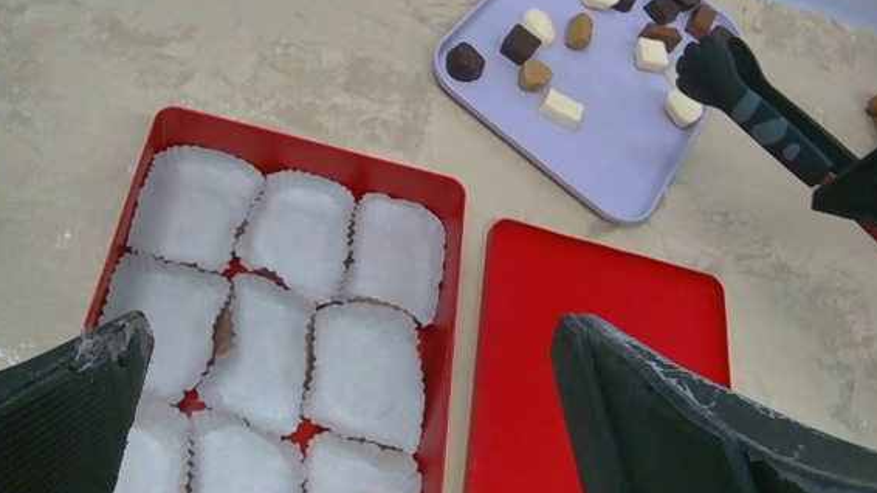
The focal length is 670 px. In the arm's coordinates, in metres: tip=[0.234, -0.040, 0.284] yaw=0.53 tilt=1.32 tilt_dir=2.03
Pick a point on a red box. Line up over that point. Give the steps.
Red box: pixel (278, 151)
Spot straight below the gripper: (259, 466)
Gap right in the image: about -0.008 m (as if seen from straight overhead; perspective puts the point's pixel right of the landing spot)
Gap up in the image: about 0.189 m
Image right, in the arm's axes = (cos(yaw), sin(yaw)) = (cos(0.53), sin(0.53)) = (0.863, 0.506)
Image up, in the arm's axes = (-sin(yaw), cos(yaw)) = (-0.506, 0.863)
Move = gap right * image right + gap up * image up = -0.008 * (0.863, 0.506) + 0.189 * (-0.506, 0.863) = (-0.103, 0.159) m
Goal = tip + move = (0.234, -0.040) + (-0.103, 0.159) = (0.131, 0.119) m
Length of the move = sqrt((-0.103)^2 + 0.159^2) = 0.189 m
Lined up before the move (within 0.02 m)? 0.189 >= 0.02, so no
